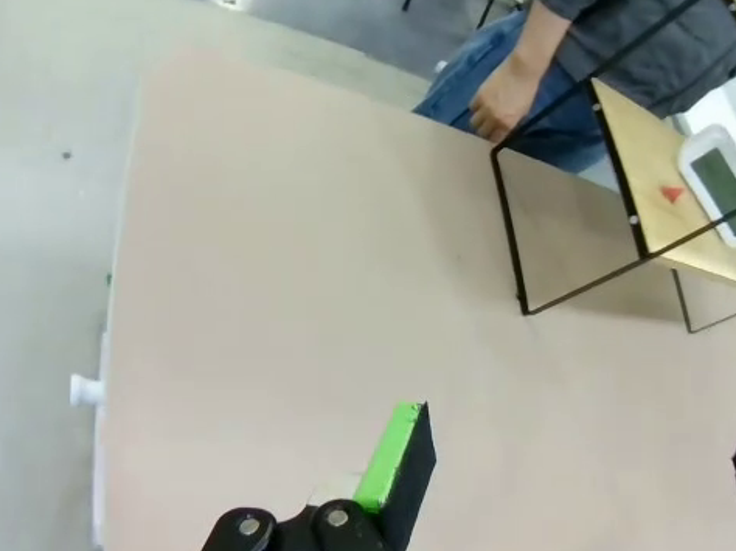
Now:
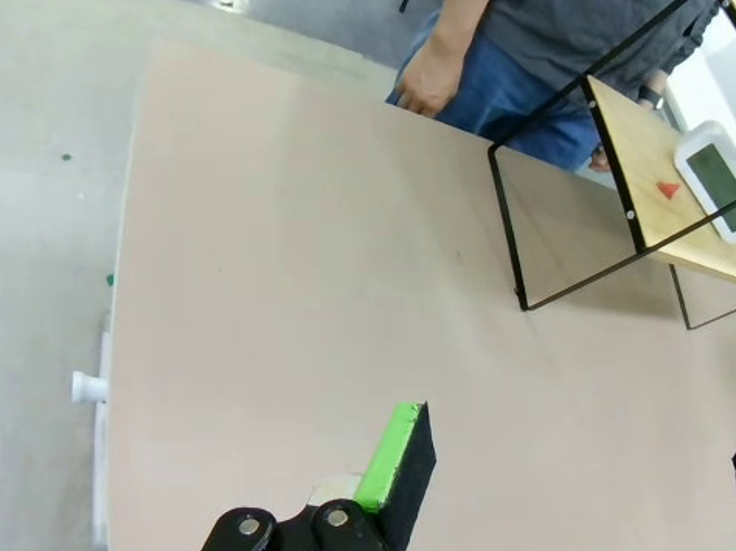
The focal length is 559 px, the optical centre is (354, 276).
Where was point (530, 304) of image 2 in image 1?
[531, 309]
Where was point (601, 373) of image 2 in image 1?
[603, 377]
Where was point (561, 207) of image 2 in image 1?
[564, 209]
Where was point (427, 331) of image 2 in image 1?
[429, 335]
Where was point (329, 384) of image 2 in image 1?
[330, 388]
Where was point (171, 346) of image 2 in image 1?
[171, 350]
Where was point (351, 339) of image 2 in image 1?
[352, 343]
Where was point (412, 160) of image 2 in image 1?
[414, 162]
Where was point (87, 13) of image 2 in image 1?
[89, 10]
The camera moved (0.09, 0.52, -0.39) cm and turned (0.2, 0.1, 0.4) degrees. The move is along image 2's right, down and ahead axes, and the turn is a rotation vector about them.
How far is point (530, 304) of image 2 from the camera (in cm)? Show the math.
In image 1: (531, 309)
Lens distortion: small
Corrected for the turn = (531, 309) rotated by (-0.2, -0.1, -0.4) degrees = (530, 310)
Disparity in y = 310 - 304 = 6 px, too small to triangulate
Depth ≈ 67.2 cm
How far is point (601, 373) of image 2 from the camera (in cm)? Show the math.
In image 1: (603, 377)
Lens distortion: too large to triangulate
Depth ≈ 69.9 cm
